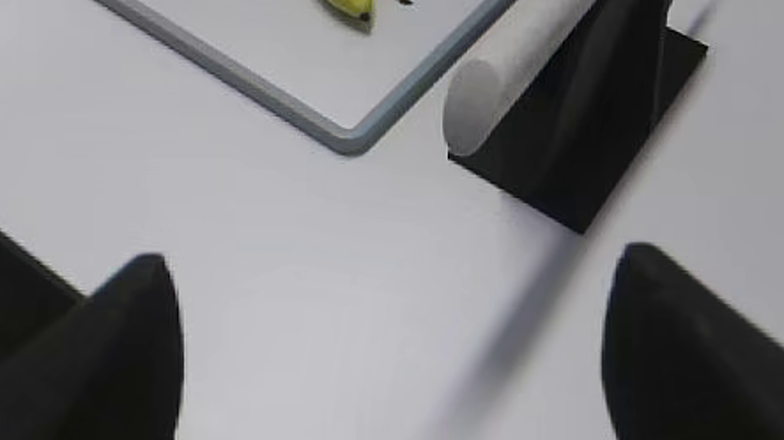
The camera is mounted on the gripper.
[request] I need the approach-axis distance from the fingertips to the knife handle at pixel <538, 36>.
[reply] 17.4 cm
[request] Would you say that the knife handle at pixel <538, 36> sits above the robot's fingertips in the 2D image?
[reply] Yes
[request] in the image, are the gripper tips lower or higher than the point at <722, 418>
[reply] Higher
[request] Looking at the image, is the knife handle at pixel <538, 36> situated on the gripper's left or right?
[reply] Right
